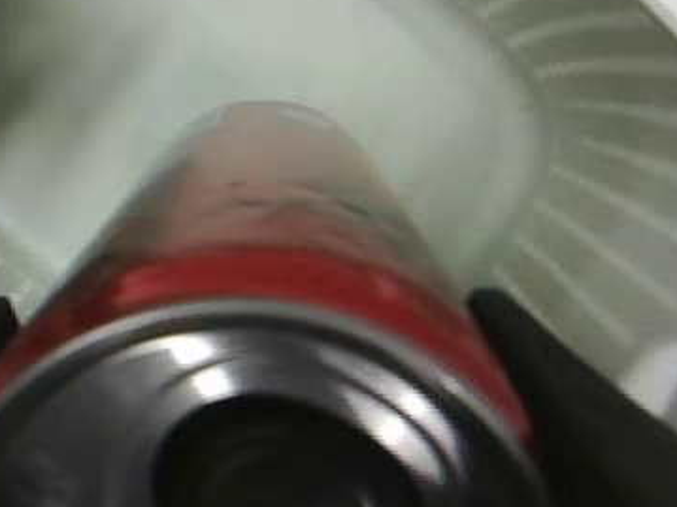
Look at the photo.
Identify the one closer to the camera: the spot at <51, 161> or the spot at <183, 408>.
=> The spot at <183, 408> is the nearer one.
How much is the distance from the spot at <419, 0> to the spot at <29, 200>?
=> I'd say 0.130 meters.
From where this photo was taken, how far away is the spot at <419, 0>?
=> The camera is 0.260 meters from the spot at <419, 0>.
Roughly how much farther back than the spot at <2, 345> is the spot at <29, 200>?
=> Something like 0.171 meters.
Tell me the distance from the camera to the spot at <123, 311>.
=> Approximately 0.080 meters.
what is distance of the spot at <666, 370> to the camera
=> The spot at <666, 370> sits about 0.272 meters away.
